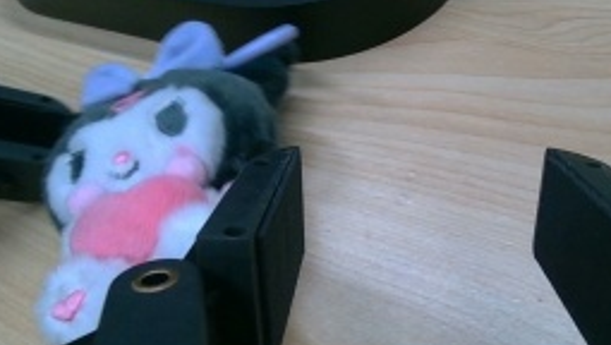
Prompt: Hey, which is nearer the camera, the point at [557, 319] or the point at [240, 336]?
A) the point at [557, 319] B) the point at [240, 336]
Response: B

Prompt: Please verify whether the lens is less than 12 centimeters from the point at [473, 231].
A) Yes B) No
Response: B

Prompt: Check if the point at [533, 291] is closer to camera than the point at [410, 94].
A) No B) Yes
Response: B

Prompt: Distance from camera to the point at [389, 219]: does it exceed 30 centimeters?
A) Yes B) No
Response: B

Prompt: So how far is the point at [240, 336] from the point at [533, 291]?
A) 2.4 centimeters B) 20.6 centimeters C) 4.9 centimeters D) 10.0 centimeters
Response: D

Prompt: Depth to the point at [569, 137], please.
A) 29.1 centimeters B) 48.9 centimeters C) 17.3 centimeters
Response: C

